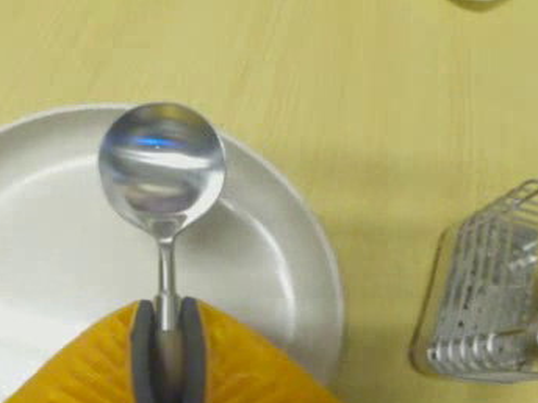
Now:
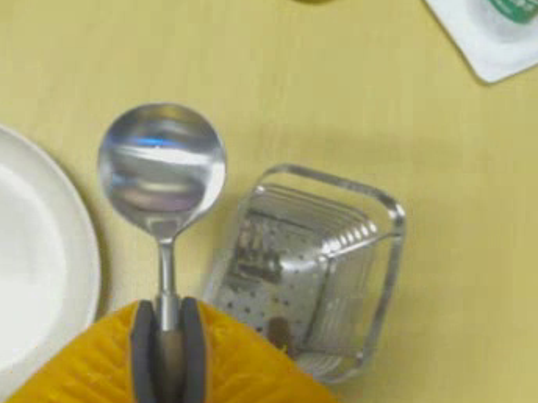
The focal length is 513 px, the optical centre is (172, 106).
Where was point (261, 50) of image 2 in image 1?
[441, 53]
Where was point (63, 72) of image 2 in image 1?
[241, 67]
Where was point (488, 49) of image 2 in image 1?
out of view
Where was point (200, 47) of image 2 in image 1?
[382, 47]
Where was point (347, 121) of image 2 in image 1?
[528, 127]
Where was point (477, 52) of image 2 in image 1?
out of view
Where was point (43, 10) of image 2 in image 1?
out of view
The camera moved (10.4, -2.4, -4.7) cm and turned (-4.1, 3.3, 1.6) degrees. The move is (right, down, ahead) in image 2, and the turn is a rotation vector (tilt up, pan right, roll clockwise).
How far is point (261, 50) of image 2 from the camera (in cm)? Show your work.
In image 1: (441, 53)
Lens distortion: too large to triangulate
Depth by eye ≈ 38.6 cm
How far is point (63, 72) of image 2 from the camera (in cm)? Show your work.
In image 1: (241, 67)
Lens distortion: too large to triangulate
Depth by eye ≈ 37.1 cm
